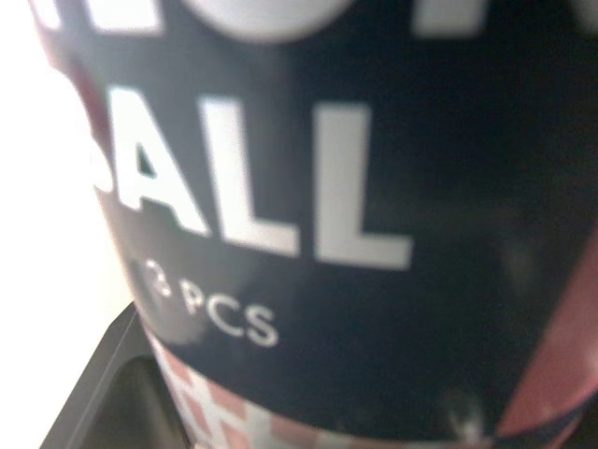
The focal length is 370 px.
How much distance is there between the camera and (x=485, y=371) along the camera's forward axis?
0.070m

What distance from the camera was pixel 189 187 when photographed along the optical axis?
0.067m

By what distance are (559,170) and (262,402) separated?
0.077m

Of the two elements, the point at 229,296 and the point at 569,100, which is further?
the point at 229,296

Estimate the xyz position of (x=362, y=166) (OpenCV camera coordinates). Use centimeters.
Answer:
(0.9, -0.8, 5.3)

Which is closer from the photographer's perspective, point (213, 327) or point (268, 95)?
point (268, 95)

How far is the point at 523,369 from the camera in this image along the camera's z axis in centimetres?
7.1

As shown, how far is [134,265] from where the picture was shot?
86 mm

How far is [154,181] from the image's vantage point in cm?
6.9

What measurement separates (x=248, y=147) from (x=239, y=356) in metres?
0.048

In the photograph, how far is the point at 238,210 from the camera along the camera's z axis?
2.53 inches

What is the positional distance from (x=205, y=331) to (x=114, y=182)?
3.7 cm

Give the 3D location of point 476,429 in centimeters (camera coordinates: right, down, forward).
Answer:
(3.9, 4.6, 8.0)

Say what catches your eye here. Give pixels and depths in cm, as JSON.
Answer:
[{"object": "tube", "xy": [374, 234], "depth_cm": 5.7}]

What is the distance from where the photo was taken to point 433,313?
0.198ft

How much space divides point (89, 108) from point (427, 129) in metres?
0.059

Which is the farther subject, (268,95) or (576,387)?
(576,387)

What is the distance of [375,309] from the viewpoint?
62mm
